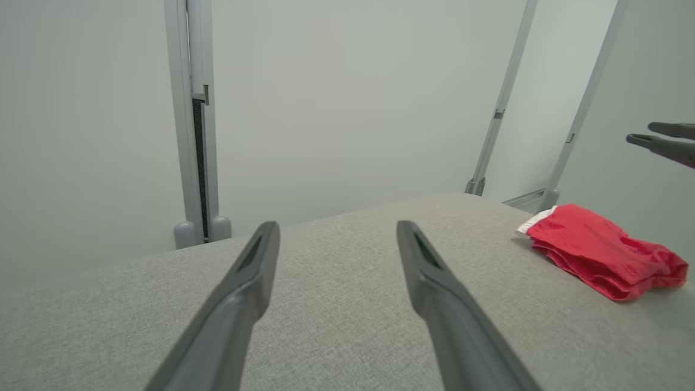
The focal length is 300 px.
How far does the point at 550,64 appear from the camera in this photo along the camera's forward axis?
45.66 inches

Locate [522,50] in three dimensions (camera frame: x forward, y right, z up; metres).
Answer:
(1.014, 0.595, 0.493)

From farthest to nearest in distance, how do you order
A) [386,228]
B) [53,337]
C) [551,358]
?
[386,228]
[551,358]
[53,337]

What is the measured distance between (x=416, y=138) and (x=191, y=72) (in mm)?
596

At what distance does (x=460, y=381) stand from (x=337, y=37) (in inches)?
26.63

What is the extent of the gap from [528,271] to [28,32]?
686 millimetres

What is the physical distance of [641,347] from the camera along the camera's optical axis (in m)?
0.231

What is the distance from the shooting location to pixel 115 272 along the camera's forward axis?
0.828ft

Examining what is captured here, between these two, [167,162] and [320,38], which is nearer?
[167,162]

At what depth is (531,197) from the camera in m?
1.550

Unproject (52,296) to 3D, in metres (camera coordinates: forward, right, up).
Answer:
(0.215, -0.230, -0.079)

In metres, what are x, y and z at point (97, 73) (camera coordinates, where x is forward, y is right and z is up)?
(0.422, -0.364, 0.180)

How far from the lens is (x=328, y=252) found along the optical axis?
0.325 m

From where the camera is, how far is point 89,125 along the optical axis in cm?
43.6

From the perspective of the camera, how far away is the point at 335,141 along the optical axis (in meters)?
0.714

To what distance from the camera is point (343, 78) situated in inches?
26.35

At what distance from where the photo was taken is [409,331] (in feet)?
0.740

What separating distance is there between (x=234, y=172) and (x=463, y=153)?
77.5 cm

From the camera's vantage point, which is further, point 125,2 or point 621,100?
point 621,100

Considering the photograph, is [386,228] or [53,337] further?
[386,228]

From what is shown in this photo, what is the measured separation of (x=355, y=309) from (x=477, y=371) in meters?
0.194

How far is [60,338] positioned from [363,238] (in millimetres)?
283

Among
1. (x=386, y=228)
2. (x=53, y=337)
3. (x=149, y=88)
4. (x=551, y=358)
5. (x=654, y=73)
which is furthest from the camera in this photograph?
(x=654, y=73)
